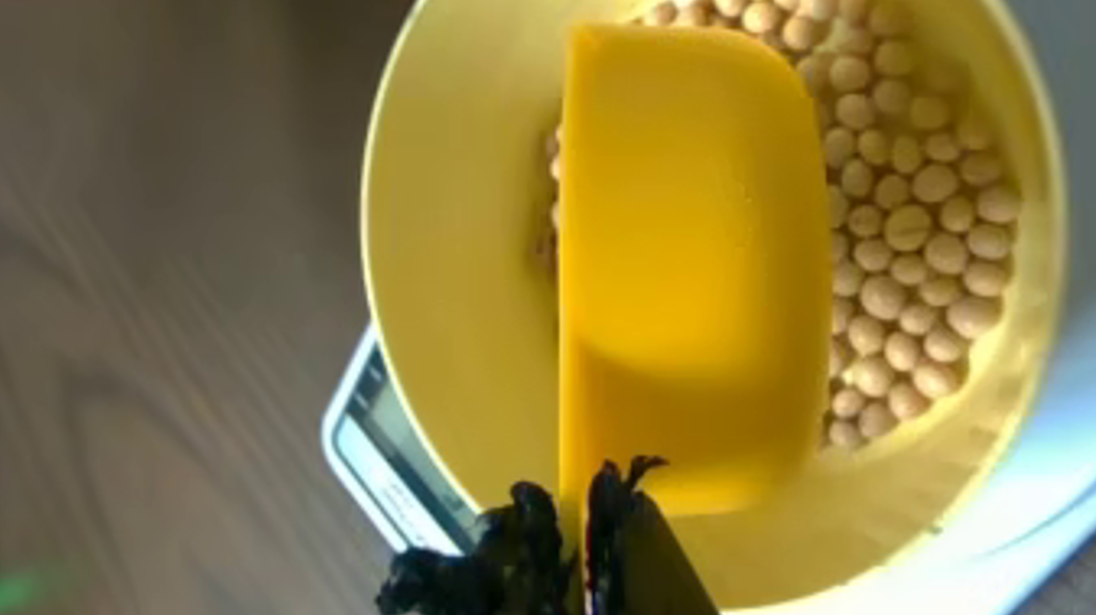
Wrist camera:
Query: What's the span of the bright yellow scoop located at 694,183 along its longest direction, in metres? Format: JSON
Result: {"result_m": 0.054}
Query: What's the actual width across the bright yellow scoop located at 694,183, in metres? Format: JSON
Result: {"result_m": 0.029}
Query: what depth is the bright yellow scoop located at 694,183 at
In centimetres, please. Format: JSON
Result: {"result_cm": 11.3}
